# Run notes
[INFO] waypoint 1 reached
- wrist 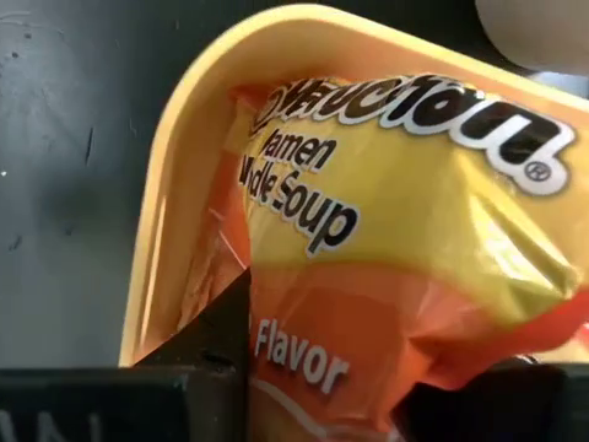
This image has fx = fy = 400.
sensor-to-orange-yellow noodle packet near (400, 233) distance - 5.8 centimeters.
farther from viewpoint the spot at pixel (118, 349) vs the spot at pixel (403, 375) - The spot at pixel (118, 349).
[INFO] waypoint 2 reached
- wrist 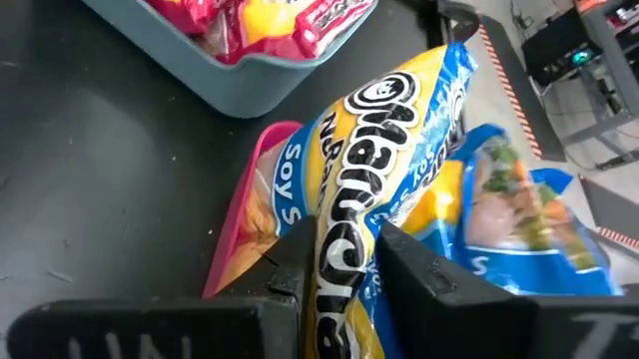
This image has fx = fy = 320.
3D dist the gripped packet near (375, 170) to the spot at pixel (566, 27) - 357.9 centimeters.
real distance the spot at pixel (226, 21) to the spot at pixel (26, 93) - 11.1 centimeters.
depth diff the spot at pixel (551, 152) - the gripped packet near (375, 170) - 233.6 centimeters.
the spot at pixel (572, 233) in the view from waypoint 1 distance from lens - 5.2 centimeters.
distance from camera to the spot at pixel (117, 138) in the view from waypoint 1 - 14.1 centimeters.
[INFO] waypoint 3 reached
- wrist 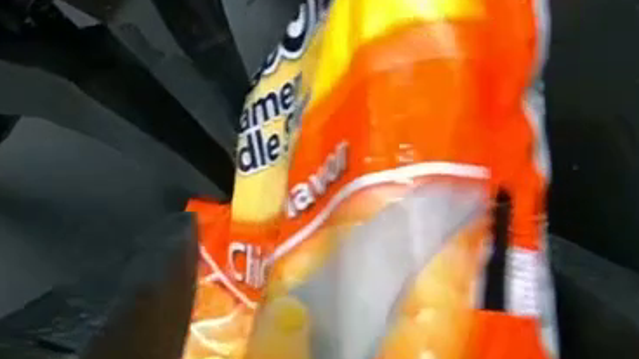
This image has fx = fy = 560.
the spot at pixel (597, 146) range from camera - 13.0 centimeters.
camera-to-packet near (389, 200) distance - 8.3 centimeters.
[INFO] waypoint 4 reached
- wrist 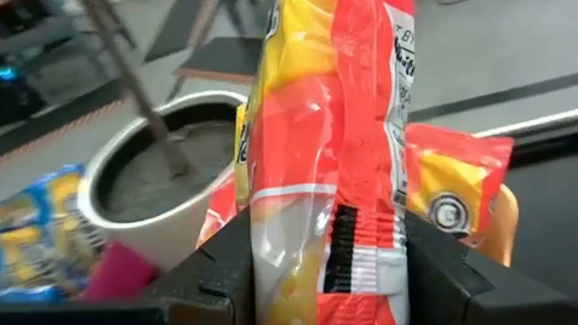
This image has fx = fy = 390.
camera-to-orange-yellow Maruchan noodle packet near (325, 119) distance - 7.3 centimeters.
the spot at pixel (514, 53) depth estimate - 172.9 centimeters.
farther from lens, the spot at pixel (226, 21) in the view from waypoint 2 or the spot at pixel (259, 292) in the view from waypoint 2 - The spot at pixel (226, 21) in the view from waypoint 2.
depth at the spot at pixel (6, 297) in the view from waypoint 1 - 14.3 centimeters.
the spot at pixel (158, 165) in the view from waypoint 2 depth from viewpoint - 18.9 centimeters.
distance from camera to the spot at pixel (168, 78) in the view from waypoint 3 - 14.1 centimeters.
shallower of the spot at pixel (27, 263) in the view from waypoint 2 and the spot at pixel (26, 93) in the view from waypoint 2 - The spot at pixel (27, 263) in the view from waypoint 2.
